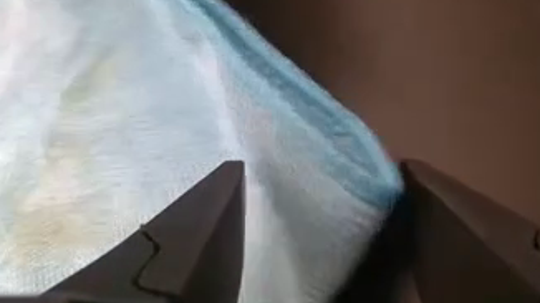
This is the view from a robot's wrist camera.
Prompt: In order to align with the light blue microfiber towel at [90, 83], should the arm translate left or right?
Response: Left.

Prompt: how far till the fingertips are even with the light blue microfiber towel
Response: 71 millimetres.

